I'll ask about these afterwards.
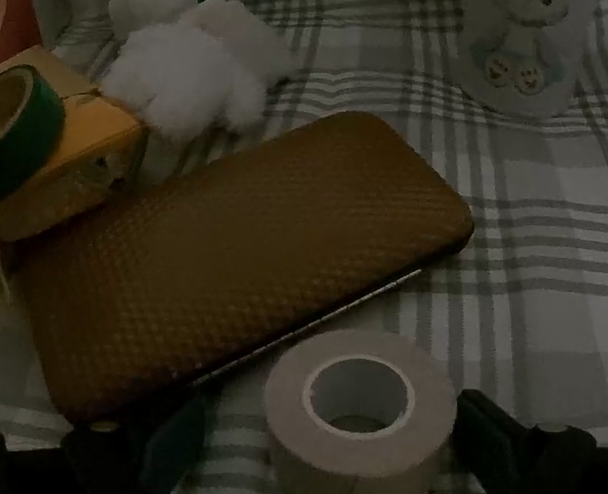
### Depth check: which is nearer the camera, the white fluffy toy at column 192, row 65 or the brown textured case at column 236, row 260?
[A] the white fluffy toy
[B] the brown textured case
B

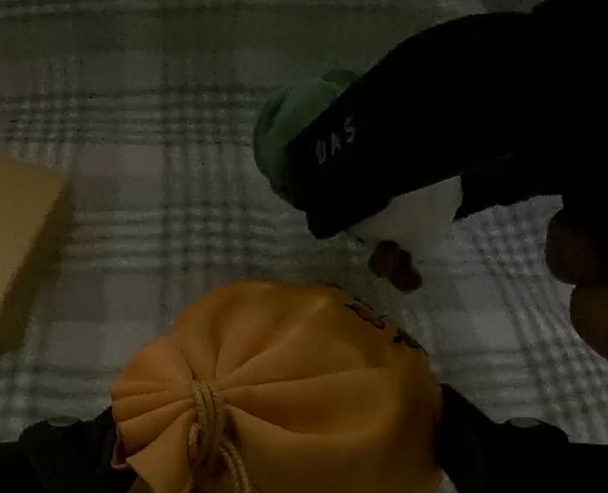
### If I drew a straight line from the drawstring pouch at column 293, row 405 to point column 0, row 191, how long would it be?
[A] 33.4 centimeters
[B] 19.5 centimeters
B

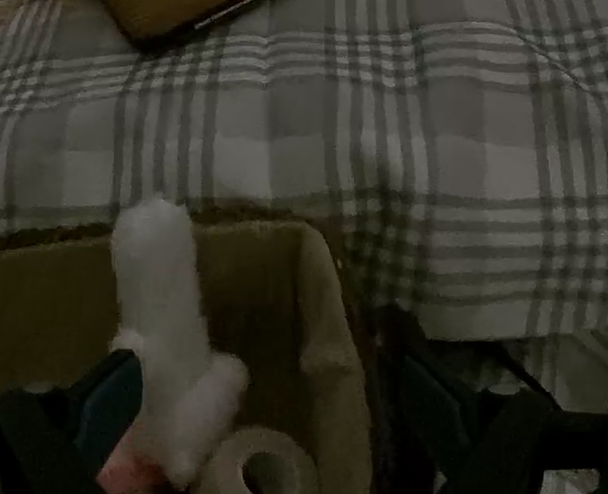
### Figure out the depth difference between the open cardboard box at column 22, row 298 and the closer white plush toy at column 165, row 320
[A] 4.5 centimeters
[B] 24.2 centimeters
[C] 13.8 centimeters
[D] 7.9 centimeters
A

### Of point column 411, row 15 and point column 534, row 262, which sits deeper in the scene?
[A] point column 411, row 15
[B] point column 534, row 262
A

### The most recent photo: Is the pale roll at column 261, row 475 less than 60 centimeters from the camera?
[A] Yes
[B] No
A

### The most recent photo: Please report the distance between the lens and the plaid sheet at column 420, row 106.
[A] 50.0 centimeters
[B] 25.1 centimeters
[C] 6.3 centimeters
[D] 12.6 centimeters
B

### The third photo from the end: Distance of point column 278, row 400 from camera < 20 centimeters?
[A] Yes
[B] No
A

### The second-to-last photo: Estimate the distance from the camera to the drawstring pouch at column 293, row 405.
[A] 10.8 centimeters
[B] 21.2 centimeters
A

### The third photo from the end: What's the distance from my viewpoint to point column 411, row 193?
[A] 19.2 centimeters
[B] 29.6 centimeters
A

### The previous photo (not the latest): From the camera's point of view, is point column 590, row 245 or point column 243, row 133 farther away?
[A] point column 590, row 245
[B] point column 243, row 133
B

